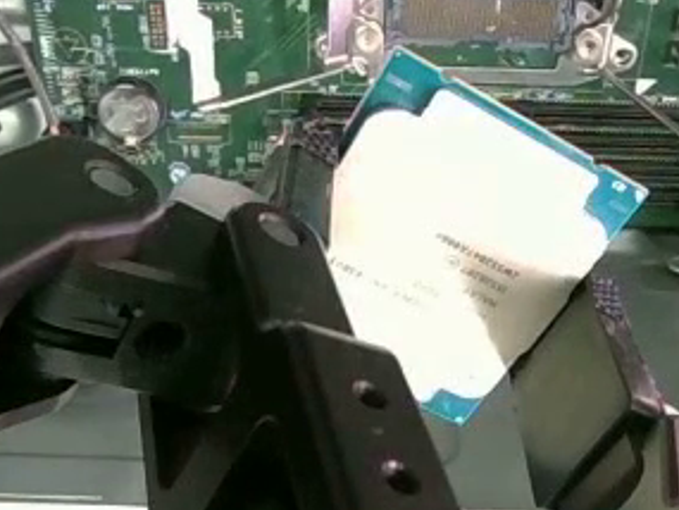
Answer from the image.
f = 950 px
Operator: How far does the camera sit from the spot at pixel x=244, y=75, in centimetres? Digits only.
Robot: 31.3
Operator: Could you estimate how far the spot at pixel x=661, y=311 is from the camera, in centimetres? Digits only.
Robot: 30.4
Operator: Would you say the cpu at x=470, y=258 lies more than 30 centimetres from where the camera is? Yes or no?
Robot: no
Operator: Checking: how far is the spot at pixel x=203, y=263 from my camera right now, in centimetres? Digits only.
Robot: 11.5
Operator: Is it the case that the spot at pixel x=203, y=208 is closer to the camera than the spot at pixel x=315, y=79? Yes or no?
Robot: yes
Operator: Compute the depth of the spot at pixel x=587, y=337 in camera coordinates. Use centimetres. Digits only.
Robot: 14.2
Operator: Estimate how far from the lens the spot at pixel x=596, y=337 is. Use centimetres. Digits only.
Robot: 13.9
